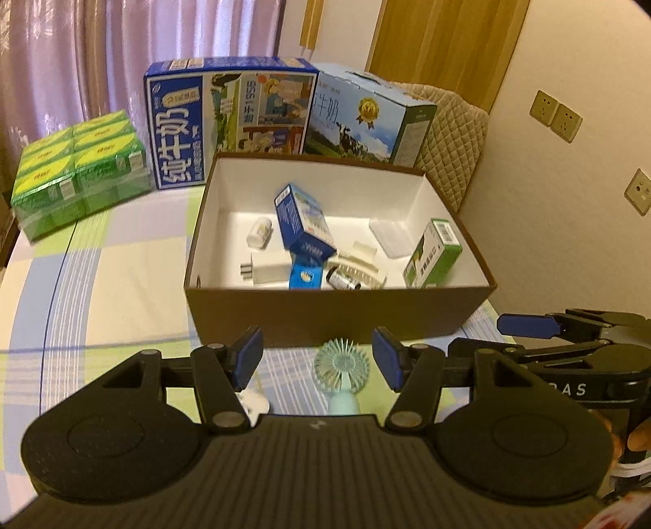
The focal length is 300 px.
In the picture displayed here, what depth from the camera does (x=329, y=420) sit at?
0.198 feet

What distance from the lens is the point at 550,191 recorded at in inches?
26.85

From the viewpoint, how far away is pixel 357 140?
55.0 centimetres

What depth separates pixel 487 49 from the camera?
0.62 m

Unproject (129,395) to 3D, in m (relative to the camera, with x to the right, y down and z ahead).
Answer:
(-0.048, 0.034, 0.060)

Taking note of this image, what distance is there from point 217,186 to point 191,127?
0.12m

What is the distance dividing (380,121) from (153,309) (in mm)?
468

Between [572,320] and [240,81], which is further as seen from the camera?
[240,81]

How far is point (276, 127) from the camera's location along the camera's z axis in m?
0.49

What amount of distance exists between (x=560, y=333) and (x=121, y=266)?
0.52m

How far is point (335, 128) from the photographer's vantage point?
573 millimetres

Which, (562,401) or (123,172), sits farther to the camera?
(123,172)

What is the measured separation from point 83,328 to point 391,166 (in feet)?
1.67

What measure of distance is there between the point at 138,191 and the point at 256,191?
22.5 cm

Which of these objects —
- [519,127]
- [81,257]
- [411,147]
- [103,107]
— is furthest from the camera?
[103,107]

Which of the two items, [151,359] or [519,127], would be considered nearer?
[151,359]

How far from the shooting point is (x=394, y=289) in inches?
11.15

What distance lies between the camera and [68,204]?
37.0 centimetres

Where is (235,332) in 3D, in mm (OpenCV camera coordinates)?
(-88, 77, 307)

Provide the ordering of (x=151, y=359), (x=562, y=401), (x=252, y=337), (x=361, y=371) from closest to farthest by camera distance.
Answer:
(x=562, y=401)
(x=151, y=359)
(x=252, y=337)
(x=361, y=371)

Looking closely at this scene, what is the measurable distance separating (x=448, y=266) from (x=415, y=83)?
54.9cm

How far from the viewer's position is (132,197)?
0.47 meters

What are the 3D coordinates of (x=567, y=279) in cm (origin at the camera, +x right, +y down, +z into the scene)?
(72.7, 5.9, 66.4)
